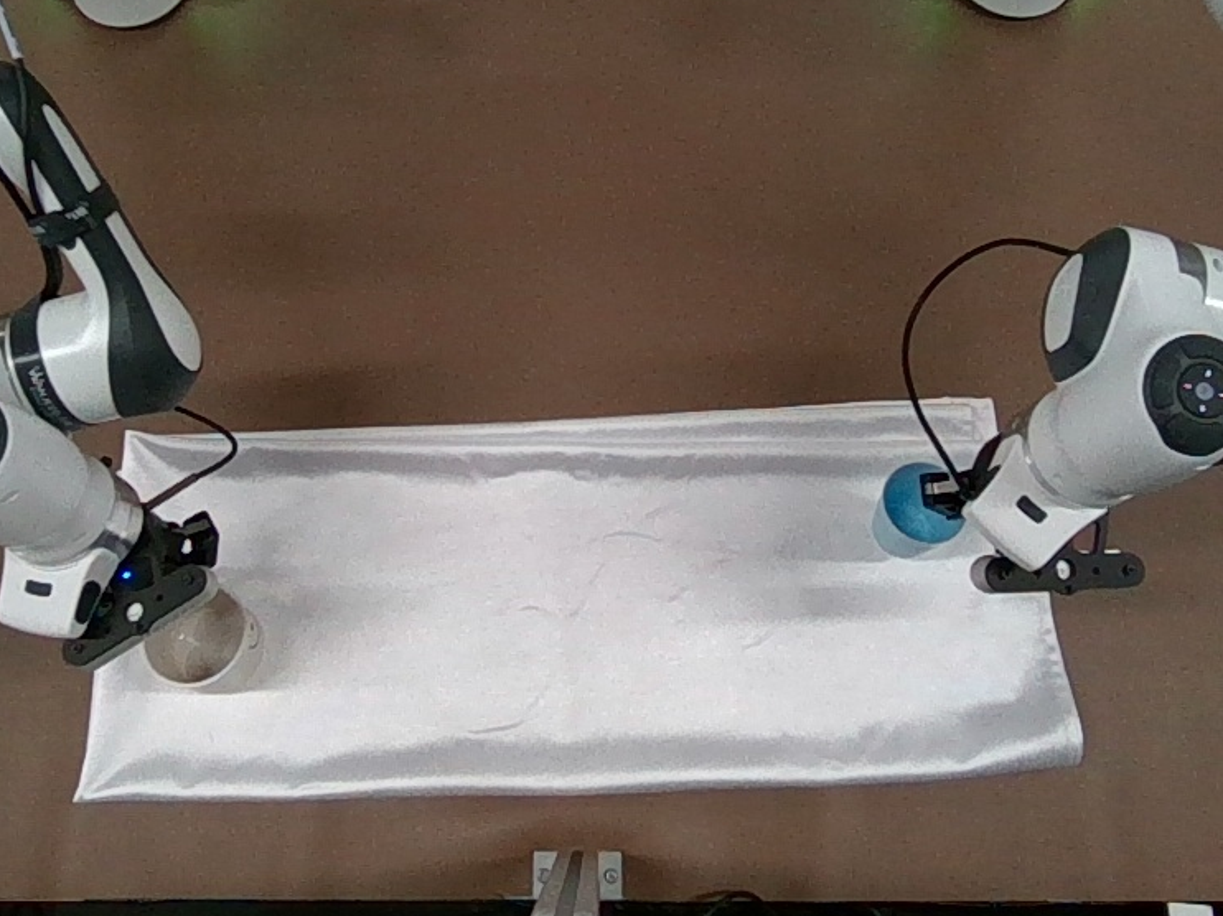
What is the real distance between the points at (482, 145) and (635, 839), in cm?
72.6
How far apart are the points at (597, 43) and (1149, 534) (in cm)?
77.3
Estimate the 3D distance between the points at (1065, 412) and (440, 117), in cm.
76.7
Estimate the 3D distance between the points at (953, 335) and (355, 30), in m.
0.76
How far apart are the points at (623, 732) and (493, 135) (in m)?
0.65
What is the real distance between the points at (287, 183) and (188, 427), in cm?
29.2
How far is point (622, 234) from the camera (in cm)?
116.8
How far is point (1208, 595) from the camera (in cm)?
102.7
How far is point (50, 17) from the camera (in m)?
1.29
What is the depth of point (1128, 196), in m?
1.18
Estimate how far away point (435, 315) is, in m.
1.15
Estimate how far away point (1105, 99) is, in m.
1.21
